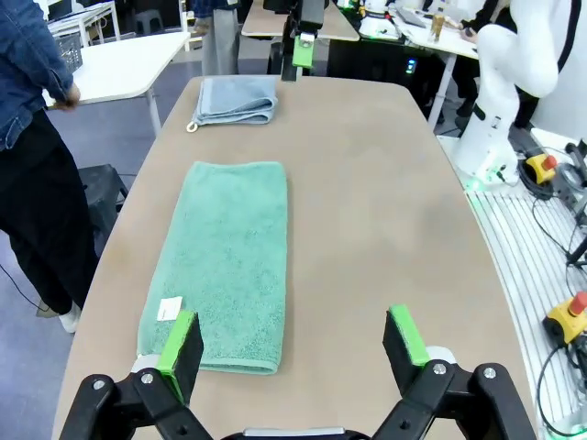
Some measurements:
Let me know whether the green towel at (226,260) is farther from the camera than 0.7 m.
no
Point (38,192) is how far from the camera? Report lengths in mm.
614 mm
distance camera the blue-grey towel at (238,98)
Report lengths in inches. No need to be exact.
28 in
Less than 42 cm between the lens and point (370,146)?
no
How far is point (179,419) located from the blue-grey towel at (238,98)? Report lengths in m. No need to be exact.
0.72 m
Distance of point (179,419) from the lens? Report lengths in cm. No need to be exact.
8 cm
